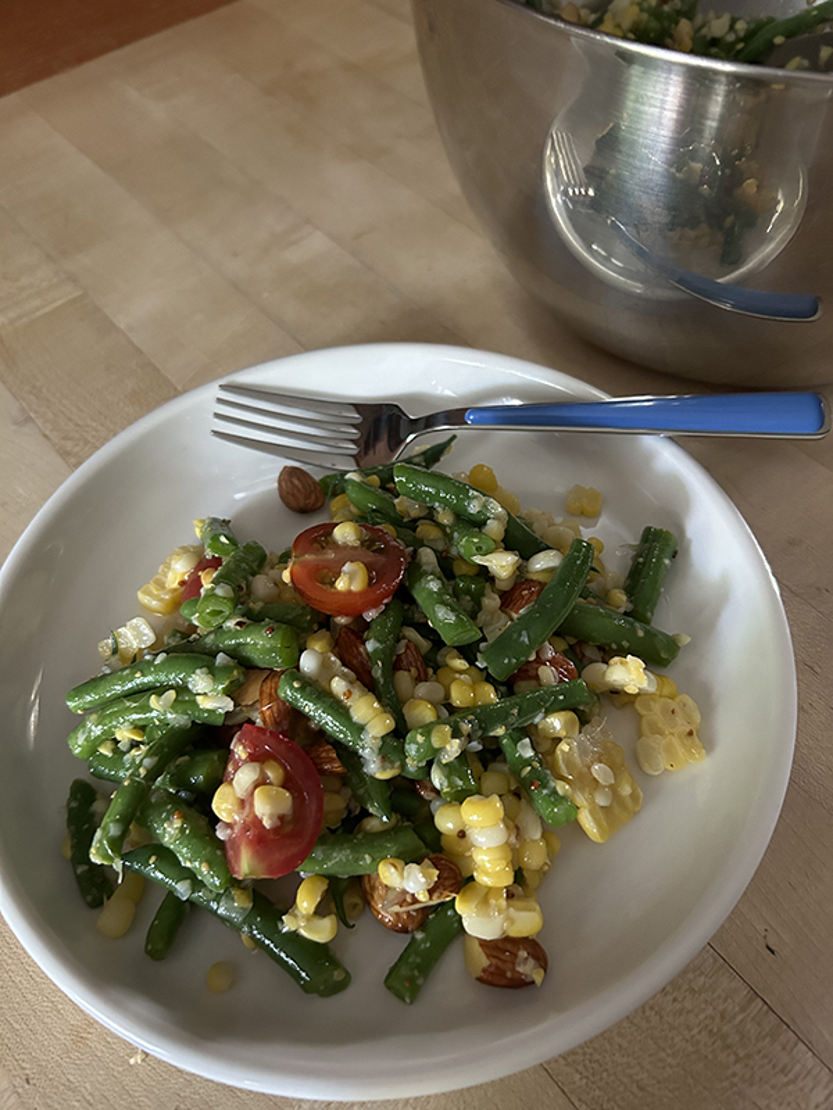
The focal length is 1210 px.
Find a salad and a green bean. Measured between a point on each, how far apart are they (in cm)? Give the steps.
Salad: at (376, 724), depth ~ 32.4 cm
Green bean: at (246, 921), depth ~ 31.3 cm
Offset across the image ~ 6.0 cm
Depth offset = 32.4 - 31.3 = 1.1 cm
Total distance = sqrt(offset across the image**2 + depth offset**2) = sqrt(6.0**2 + 1.1**2) = 6.1 cm
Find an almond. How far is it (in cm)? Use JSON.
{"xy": [408, 902], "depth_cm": 31.5}
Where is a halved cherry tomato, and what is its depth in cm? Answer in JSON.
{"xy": [286, 830], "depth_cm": 30.8}
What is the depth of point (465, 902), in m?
0.309
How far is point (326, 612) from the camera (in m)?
0.353
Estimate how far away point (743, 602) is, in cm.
35.5
